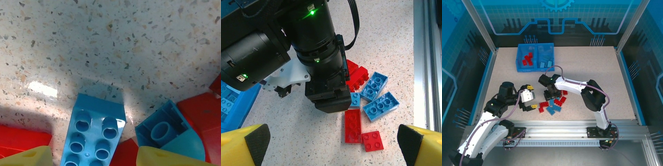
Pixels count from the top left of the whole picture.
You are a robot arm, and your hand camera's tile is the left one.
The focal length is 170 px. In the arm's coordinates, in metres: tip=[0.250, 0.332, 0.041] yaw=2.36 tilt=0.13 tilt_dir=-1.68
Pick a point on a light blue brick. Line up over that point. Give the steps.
Light blue brick: at (93, 150)
Spot straight below the gripper: (96, 143)
Error right in the picture ≈ -0.003 m
Error up in the picture ≈ -0.007 m
Picture right, in the arm's axes = (cos(yaw), sin(yaw)) = (cos(2.36), sin(2.36)) = (-0.710, 0.704)
Picture up, in the arm's axes = (-sin(yaw), cos(yaw)) = (-0.704, -0.710)
Move = error right × picture right + error up × picture up = -0.003 × (-0.710, 0.704) + (-0.007) × (-0.704, -0.710) = (0.007, 0.003) m
Goal = tip + move = (0.250, 0.332) + (0.007, 0.003) = (0.257, 0.335) m
Distance to move = √(0.007² + 0.003²) = 0.008 m
Lined up already (within 0.02 m)? 0.008 < 0.02, so yes
